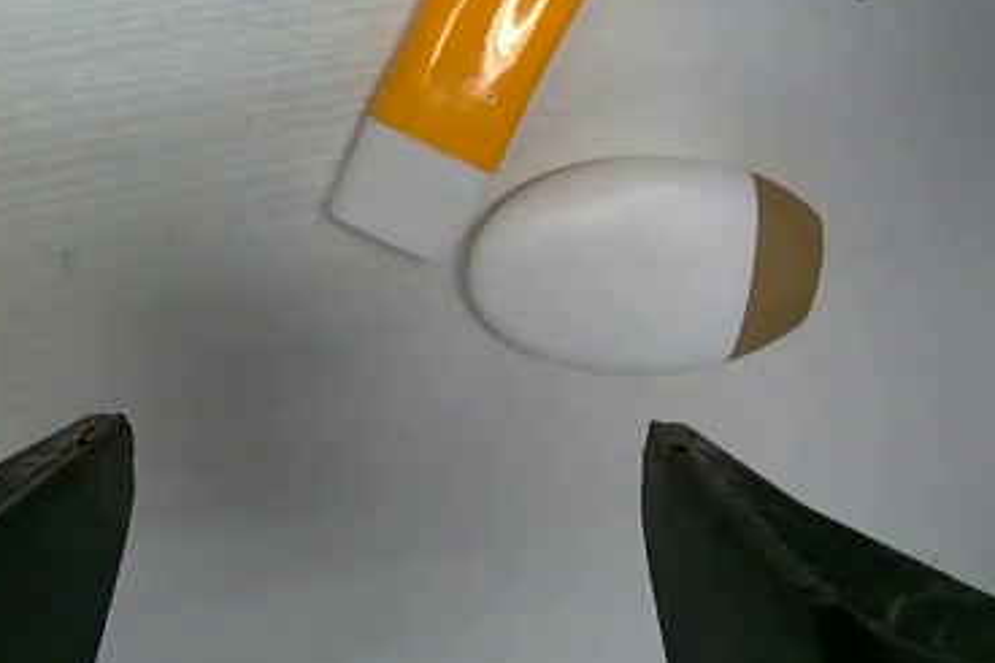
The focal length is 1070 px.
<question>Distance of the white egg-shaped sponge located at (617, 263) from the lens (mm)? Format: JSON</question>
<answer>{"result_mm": 283}</answer>
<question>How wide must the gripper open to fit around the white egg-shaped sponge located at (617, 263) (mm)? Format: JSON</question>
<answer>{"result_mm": 59}</answer>
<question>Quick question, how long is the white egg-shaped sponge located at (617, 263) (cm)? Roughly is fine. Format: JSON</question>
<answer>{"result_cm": 10}</answer>
